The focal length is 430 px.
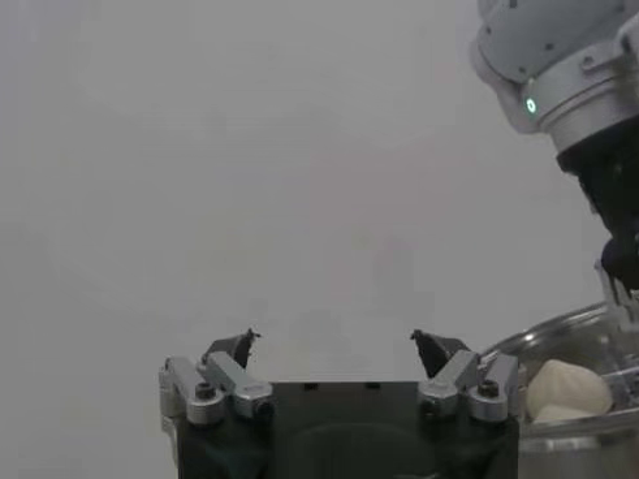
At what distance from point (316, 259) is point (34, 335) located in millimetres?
430

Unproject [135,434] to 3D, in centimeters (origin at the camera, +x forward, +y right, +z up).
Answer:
(61.3, -26.7, -28.3)

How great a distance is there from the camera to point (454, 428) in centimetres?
15.1

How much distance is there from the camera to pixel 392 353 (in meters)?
0.64

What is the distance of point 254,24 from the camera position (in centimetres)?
68.5

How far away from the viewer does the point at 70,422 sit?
1.999 ft

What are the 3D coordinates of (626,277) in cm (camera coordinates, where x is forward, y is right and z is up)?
(26.3, 18.8, -2.3)

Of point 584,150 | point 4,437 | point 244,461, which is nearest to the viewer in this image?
point 244,461

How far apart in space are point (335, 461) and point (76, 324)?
607mm

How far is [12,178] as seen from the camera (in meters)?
0.63

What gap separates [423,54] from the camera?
0.70 metres

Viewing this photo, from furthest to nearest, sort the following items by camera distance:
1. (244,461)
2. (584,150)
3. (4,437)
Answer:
(4,437), (584,150), (244,461)

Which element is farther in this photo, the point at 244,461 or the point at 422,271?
the point at 422,271

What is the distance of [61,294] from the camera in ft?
2.04

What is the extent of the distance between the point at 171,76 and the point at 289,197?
26.6 centimetres

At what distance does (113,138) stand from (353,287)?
429 mm

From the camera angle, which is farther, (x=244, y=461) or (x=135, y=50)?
(x=135, y=50)

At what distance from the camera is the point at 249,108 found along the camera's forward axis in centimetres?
66.9

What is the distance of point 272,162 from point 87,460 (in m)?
0.52

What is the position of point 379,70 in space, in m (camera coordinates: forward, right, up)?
(0.693, 0.097, 0.272)

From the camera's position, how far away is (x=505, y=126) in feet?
2.28

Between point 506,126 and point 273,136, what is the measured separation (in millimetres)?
375

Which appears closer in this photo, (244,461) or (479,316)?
(244,461)
